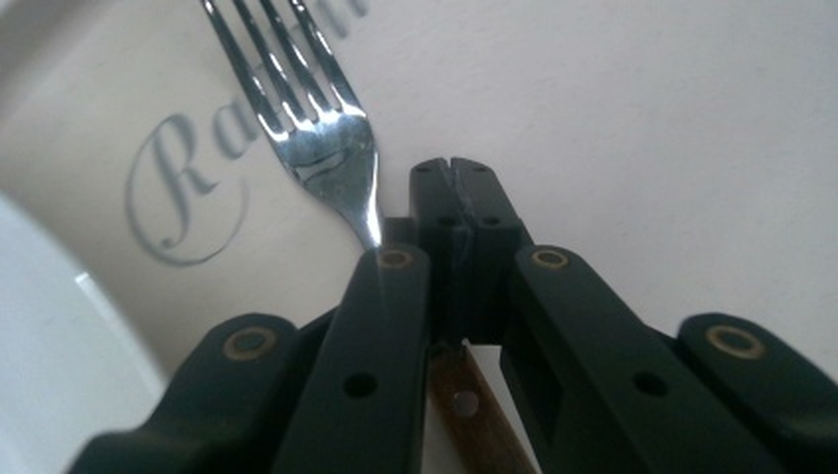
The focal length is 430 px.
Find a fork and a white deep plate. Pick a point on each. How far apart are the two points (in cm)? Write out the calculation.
Fork: pixel (321, 143), depth ~ 10.8 cm
White deep plate: pixel (80, 374), depth ~ 7.5 cm
Difference across the image ~ 6.0 cm
Depth difference = 10.8 - 7.5 = 3.3 cm
Straight-line distance = sqrt(difference across the image**2 + depth difference**2) = sqrt(6.0**2 + 3.3**2) = 6.8 cm
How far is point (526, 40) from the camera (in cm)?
11.4
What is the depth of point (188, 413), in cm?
5.1
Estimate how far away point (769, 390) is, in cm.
5.4
